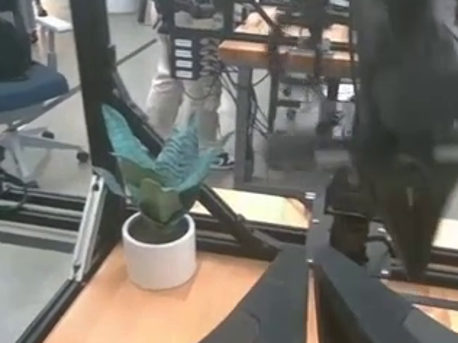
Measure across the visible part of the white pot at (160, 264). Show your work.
Real span: about 9.3 cm
Opposite edges: (125, 251), (194, 251)
Span in the image = 194 - 125 = 69 px
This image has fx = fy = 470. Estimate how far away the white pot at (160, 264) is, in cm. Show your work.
Depth = focal length * real span / span in the image = 470 * 9.3 / 69 = 63.3 cm
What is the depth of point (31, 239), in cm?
215.2
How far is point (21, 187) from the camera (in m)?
0.819
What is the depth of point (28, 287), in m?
1.885
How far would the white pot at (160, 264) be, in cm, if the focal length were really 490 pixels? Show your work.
Depth = focal length * real span / span in the image = 490 * 9.3 / 69 = 66.0 cm
